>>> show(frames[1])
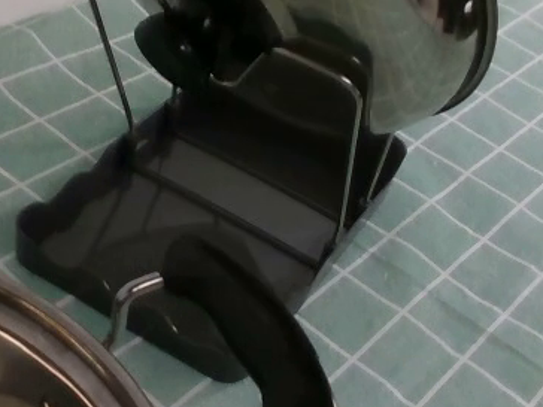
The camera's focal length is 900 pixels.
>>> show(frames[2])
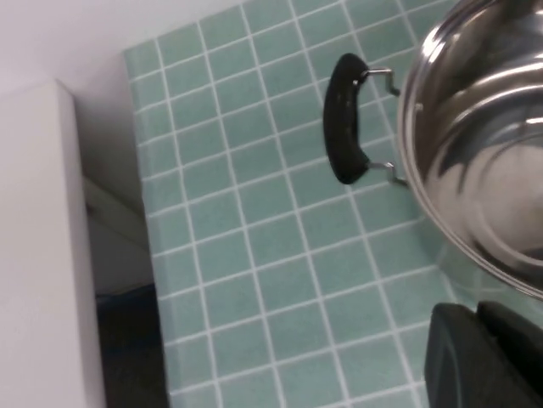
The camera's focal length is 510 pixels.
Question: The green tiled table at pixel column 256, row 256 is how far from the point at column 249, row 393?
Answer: Around 110 millimetres.

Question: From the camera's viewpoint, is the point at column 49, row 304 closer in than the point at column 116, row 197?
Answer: Yep

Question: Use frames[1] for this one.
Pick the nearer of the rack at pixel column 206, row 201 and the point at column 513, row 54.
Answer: The rack at pixel column 206, row 201 sits closer.

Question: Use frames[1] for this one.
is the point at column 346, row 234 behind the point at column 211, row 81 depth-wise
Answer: Yep

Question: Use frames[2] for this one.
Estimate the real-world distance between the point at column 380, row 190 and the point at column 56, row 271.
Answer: Somewhere around 310 millimetres.

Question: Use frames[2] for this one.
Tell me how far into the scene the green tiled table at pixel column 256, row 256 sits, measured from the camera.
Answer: I'd estimate 439 millimetres.

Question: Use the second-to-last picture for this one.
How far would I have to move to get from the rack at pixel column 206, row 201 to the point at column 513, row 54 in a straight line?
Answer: Close to 350 millimetres.

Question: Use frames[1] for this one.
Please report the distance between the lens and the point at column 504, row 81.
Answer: It's 718 millimetres away.

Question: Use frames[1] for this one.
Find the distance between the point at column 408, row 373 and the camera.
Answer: It's 458 millimetres away.

